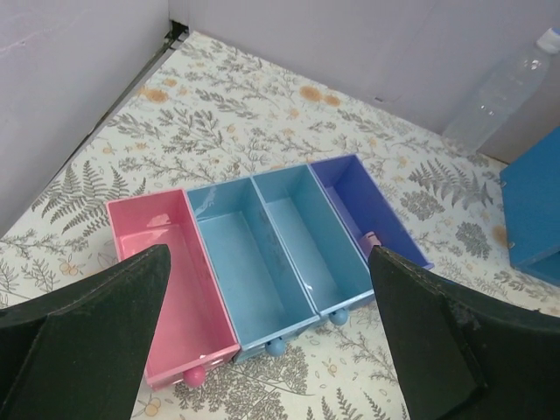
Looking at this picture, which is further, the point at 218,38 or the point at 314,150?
the point at 218,38

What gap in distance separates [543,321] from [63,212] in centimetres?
42.4

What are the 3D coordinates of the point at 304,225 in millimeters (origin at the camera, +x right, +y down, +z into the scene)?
(40, 15, 441)

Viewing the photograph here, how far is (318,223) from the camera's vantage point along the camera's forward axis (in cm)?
41.0

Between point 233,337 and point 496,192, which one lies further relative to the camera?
point 496,192

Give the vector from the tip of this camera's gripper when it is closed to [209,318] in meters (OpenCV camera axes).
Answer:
(-0.064, 0.089, 0.201)

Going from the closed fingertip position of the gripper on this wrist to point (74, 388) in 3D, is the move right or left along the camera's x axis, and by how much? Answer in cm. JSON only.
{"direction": "left", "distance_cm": 4.5}

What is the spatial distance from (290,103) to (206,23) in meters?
0.217

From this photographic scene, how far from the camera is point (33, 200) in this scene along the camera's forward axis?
404 mm

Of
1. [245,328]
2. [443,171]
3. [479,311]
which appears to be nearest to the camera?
[479,311]

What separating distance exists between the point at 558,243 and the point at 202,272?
449mm

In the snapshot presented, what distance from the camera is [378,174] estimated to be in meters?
0.533

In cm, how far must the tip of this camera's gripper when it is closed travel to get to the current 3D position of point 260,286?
24.4

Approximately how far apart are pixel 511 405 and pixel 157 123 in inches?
19.33

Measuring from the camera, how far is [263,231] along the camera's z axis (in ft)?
1.230

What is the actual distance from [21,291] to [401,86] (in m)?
0.621

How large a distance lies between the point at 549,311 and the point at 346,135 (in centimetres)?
38.6

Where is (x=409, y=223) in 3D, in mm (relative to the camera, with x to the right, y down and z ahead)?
(198, 15, 494)

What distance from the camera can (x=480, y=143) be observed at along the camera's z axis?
0.595 metres

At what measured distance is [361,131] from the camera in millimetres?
577

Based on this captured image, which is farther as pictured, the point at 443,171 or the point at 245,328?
the point at 443,171

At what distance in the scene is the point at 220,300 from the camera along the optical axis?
297 mm

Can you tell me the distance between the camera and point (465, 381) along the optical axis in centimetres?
7.8

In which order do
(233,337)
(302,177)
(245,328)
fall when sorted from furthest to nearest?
(302,177)
(245,328)
(233,337)

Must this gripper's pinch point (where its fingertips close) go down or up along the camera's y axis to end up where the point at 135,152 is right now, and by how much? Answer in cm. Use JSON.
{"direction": "up", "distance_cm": 9.7}

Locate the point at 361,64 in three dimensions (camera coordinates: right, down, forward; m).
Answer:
(0.153, -0.257, 0.590)

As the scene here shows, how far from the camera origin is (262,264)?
39.9cm
